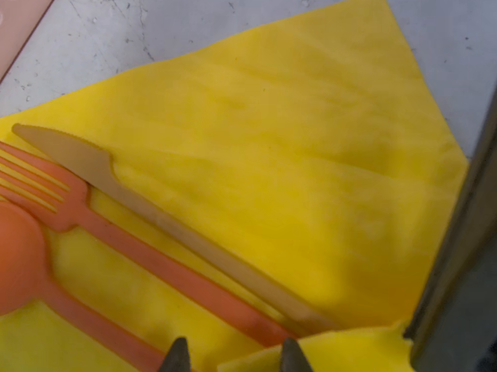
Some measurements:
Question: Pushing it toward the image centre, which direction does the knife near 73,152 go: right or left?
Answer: right

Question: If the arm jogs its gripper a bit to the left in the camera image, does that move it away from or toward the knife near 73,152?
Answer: toward

